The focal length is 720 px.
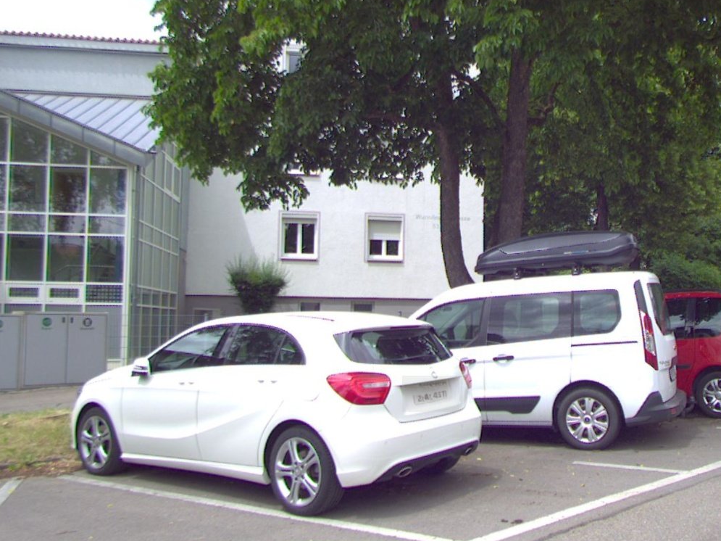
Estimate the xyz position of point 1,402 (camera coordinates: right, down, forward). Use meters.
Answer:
(-5.04, 1.82, 10.86)

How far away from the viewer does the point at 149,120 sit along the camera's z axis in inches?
479

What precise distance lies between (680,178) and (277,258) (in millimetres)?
13466

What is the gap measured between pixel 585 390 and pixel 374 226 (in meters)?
16.8

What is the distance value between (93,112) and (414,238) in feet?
32.7

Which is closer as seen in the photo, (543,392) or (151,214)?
(543,392)

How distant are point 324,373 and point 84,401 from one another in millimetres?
3030

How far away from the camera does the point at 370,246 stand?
77.6 ft

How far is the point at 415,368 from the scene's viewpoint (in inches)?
212

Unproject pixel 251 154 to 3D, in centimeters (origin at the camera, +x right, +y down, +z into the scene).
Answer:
(-165, -174, 1154)

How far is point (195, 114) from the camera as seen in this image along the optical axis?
11363 millimetres

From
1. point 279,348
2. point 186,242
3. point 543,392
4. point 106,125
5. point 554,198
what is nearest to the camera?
point 279,348

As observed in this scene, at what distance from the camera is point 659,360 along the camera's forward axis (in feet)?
22.6

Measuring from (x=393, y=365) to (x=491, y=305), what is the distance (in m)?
2.79

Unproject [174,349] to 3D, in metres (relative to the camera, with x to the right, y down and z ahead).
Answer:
(-1.64, 0.68, 6.68)

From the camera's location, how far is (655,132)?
14.4m

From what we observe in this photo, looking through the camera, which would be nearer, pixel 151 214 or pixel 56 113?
pixel 56 113

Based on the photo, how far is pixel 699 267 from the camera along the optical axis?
26271mm

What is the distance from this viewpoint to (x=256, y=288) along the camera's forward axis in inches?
856

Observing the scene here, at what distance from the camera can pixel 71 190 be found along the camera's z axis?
2341 centimetres

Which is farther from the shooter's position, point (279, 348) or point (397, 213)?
point (397, 213)

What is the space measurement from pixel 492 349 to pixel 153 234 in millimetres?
13771

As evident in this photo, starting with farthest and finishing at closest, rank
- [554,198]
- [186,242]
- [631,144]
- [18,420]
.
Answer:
[554,198] > [186,242] > [631,144] > [18,420]
